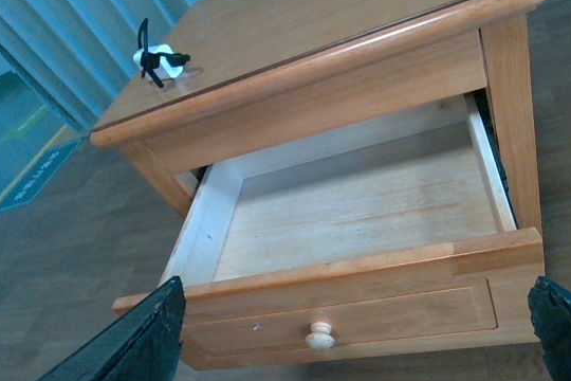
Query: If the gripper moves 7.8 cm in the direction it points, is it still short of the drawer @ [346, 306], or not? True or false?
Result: true
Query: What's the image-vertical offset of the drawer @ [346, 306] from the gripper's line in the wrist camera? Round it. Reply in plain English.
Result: 19 cm down in the wrist view.
